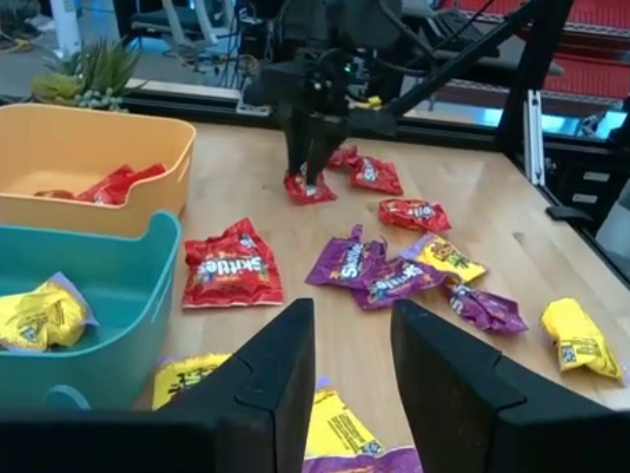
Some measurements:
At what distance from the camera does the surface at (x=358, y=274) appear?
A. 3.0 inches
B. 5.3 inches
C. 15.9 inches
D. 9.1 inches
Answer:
C.
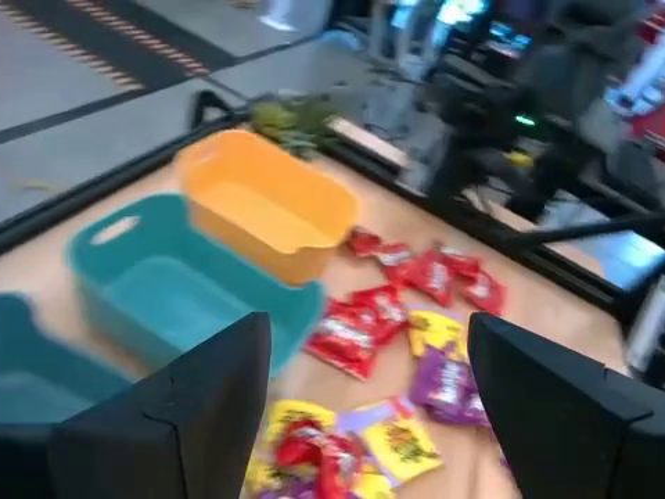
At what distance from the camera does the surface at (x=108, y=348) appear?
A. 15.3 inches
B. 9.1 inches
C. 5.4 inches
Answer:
A.
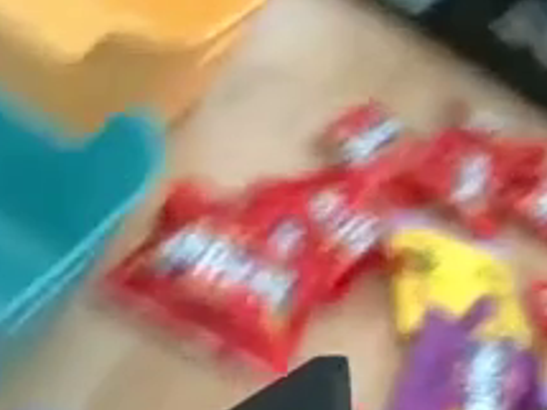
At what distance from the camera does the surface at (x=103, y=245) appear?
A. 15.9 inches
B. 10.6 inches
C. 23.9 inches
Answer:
B.
